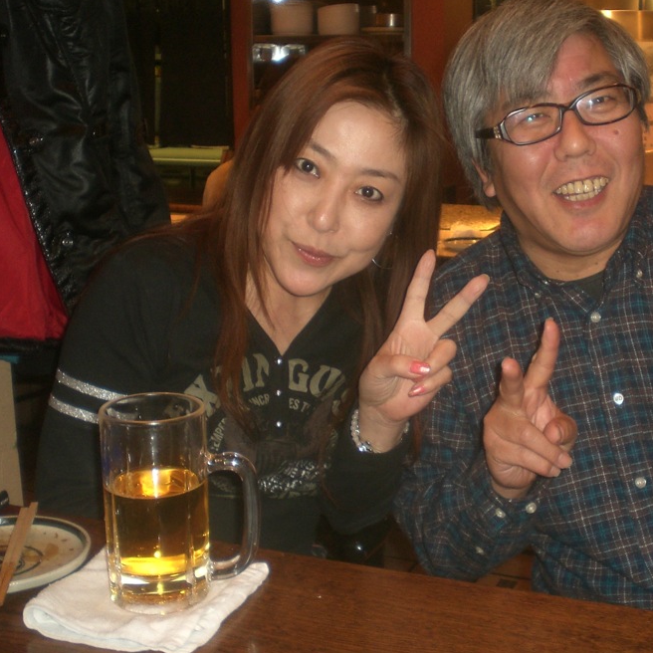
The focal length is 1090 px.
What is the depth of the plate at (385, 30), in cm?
450.0
